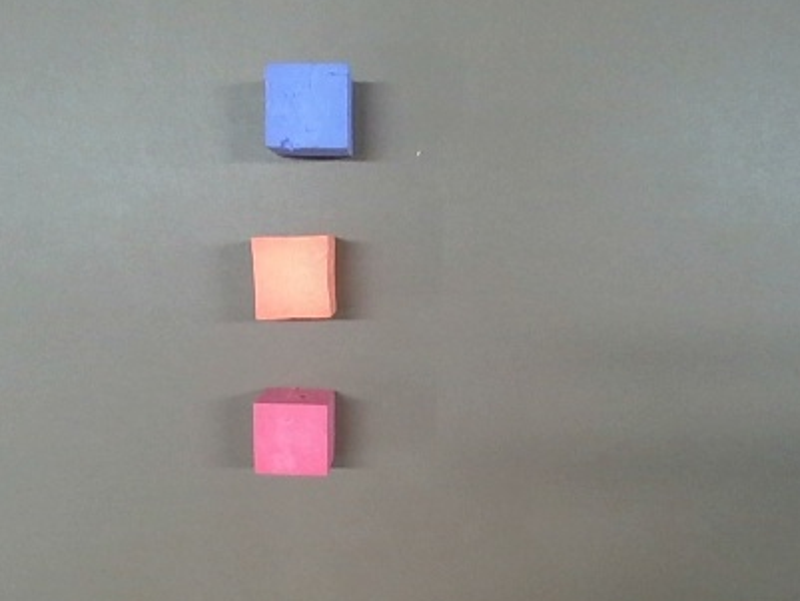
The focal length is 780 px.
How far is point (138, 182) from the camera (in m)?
0.64
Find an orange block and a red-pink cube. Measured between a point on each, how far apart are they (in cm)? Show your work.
Orange block: at (294, 268), depth ≈ 58.4 cm
Red-pink cube: at (294, 418), depth ≈ 61.5 cm
Gap in the image plane ≈ 11.3 cm
Depth gap = 61.5 - 58.4 = 3.1 cm
Distance = sqrt(gap in the image plane^2 + depth gap^2) = sqrt(11.3^2 + 3.1^2) = 11.7 cm
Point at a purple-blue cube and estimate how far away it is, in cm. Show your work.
Location: (308, 94)
Opposite edges: (309, 64), (309, 156)
Span in pixels = 156 - 64 = 92 px
Physical span ≈ 6.4 cm
Depth = focal length * physical span / span in pixels = 780 * 6.4 / 92 = 54.3 cm
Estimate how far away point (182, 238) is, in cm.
64.5
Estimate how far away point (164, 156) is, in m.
0.63
